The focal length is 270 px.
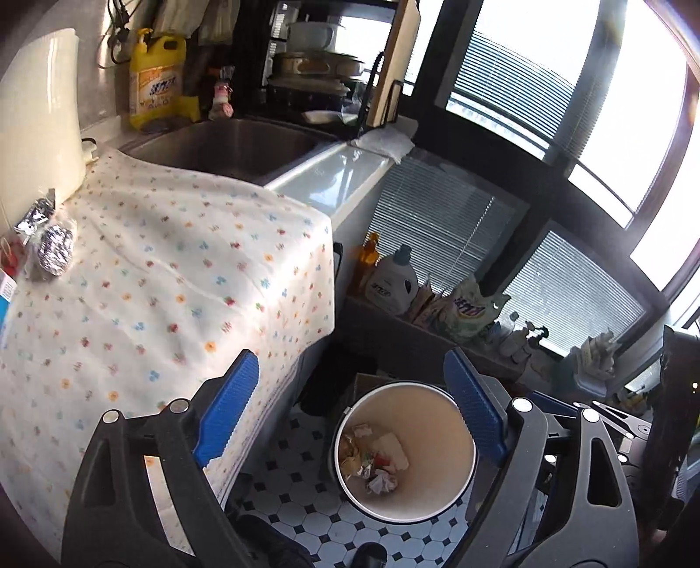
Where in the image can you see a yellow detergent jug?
(154, 79)

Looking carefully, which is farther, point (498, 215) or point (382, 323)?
point (382, 323)

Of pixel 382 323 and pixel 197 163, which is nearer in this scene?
pixel 197 163

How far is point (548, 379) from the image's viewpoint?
86.5 cm

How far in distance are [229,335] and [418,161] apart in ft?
2.32

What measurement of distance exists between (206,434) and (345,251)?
0.48m

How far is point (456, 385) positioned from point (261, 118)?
62.2 cm

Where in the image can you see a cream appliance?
(40, 113)

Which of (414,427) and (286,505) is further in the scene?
(286,505)

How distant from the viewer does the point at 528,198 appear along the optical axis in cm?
62.5

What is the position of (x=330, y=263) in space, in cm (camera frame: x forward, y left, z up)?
(30.4, 2.1, 1.8)

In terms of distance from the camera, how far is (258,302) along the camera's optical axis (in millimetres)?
191

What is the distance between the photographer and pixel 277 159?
51.9 centimetres

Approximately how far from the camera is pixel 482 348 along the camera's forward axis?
0.91m

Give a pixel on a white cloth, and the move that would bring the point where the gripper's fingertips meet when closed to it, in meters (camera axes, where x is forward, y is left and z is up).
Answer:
(166, 279), offset (0.046, 0.144, 0.035)

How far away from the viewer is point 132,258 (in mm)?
179

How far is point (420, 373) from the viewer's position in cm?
108.7

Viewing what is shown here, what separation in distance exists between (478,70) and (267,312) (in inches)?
28.49

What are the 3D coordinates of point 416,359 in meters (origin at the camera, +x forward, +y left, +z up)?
(1.036, -0.272, -0.323)

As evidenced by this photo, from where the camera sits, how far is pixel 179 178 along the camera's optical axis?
0.26 metres
